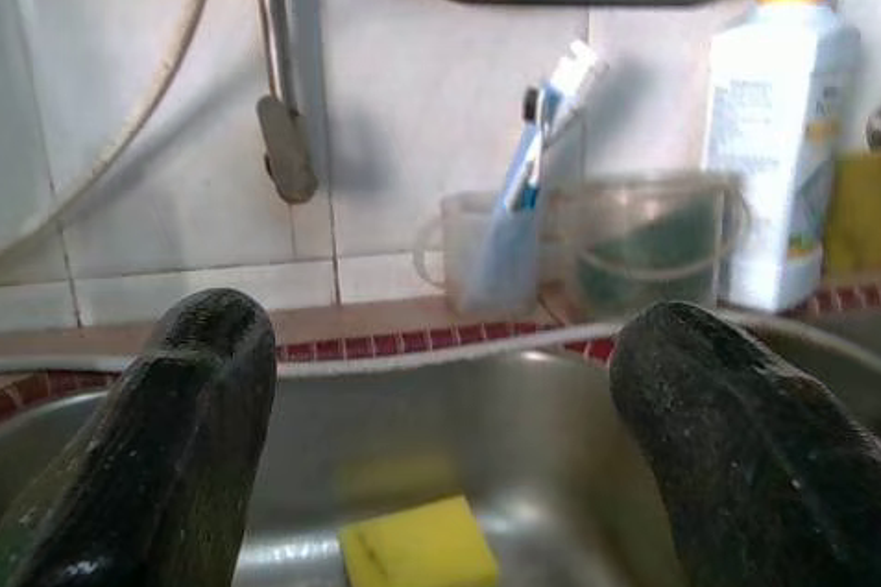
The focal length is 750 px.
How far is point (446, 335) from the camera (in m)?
0.514
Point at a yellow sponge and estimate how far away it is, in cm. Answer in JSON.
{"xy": [420, 558], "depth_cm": 49.5}
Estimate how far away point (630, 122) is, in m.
0.559
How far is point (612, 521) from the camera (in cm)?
46.9
